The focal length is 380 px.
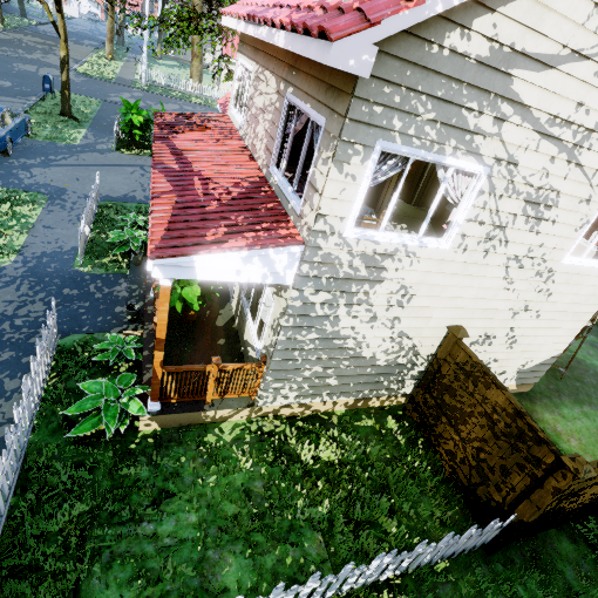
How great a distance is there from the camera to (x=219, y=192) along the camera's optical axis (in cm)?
645

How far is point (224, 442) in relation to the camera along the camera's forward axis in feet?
22.6

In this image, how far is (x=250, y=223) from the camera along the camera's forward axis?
563cm

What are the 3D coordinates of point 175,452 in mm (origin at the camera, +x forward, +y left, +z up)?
(6545, 2061, -2552)

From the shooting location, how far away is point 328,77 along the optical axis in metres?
4.76

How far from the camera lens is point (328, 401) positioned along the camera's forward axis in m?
7.84

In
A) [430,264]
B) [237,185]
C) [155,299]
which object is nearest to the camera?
[430,264]

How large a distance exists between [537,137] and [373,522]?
6.64 meters

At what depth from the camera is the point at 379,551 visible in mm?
5944

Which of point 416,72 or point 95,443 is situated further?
point 95,443

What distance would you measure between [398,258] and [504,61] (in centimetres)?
293

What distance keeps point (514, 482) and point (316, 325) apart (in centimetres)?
409

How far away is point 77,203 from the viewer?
12.6 meters

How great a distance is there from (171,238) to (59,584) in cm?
447

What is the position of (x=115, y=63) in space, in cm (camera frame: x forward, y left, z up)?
(3614, 1770, 2282)

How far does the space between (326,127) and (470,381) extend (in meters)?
5.19

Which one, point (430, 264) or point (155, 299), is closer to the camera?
point (430, 264)

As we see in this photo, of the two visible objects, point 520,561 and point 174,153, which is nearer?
point 520,561

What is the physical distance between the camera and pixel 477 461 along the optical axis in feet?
22.1

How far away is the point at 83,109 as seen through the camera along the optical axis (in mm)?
21130

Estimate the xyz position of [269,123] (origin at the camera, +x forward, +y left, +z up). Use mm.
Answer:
(7194, 572, 3430)

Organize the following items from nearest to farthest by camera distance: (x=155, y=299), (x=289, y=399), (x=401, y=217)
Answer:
(x=289, y=399), (x=155, y=299), (x=401, y=217)

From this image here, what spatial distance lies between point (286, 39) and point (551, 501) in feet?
24.7
